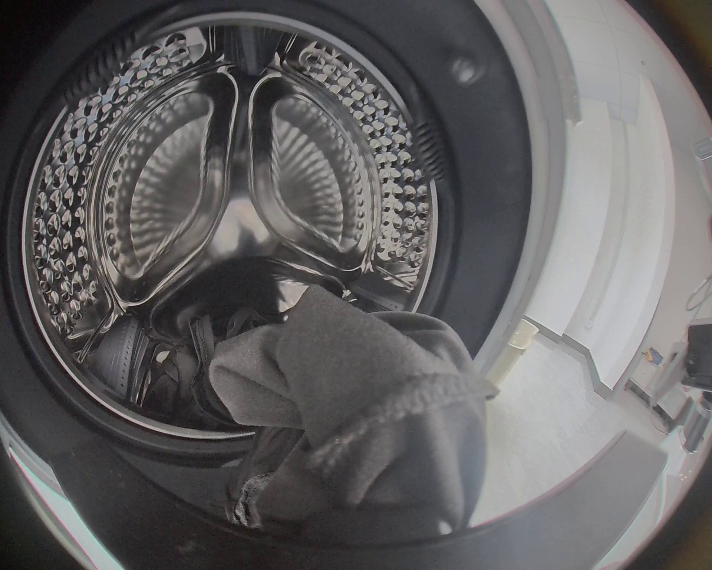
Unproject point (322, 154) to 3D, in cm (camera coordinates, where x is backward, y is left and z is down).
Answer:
(-28.7, 5.5, -22.0)

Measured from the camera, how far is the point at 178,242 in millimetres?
208

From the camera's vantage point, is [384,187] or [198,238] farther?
[384,187]

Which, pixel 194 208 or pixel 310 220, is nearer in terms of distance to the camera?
pixel 194 208

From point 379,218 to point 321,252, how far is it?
0.13 meters

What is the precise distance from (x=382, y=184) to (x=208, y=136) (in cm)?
28.3

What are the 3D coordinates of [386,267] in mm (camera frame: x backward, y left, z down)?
(-385, -62, -33)

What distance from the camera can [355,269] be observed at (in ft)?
1.37

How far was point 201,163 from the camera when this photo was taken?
0.18m

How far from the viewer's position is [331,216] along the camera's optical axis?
349 mm

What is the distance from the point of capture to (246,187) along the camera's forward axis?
231mm

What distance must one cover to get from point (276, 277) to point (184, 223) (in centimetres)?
16.6

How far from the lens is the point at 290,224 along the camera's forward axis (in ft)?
0.97

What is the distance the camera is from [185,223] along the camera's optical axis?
8.06 inches

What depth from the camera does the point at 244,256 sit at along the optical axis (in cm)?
27.2

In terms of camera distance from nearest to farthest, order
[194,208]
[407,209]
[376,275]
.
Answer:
[194,208] → [407,209] → [376,275]

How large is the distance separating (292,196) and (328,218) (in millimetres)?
82

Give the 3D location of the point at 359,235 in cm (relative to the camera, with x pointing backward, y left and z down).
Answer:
(-40.3, -1.0, -10.5)

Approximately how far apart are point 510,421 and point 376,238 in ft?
2.76

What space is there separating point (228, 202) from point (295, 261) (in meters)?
0.14

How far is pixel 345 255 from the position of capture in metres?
0.40

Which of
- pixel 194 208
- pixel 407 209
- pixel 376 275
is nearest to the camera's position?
pixel 194 208

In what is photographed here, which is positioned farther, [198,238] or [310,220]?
[310,220]
